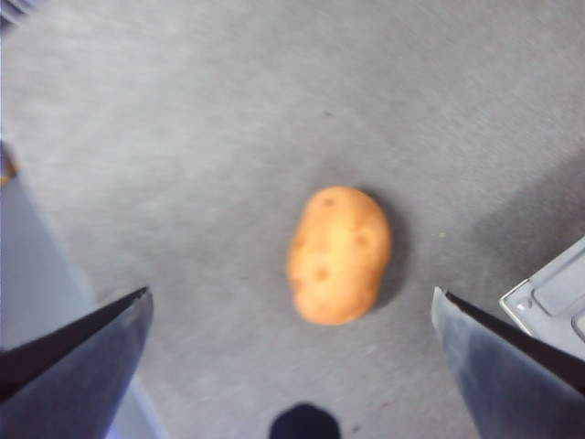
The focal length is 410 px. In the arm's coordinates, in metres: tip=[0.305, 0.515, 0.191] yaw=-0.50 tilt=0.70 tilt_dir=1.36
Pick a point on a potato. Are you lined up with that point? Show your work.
Potato: at (340, 251)
Spot straight below the gripper: (347, 320)
Gap right in the image ≈ -0.001 m
Gap up in the image ≈ 0.041 m
Image right, in the arm's axes = (cos(yaw), sin(yaw)) = (cos(-0.50), sin(-0.50)) = (0.878, -0.479)
Image up, in the arm's axes = (-sin(yaw), cos(yaw)) = (0.479, 0.878)
Move = gap right × image right + gap up × image up = -0.001 × (0.878, -0.479) + 0.041 × (0.479, 0.878) = (0.019, 0.036) m
New position = tip + move = (0.305, 0.515) + (0.019, 0.036) = (0.324, 0.551) m
Distance to move = √(0.019² + 0.036²) = 0.041 m
Lined up (within 0.02 m)? 0.041 ≥ 0.02, so no
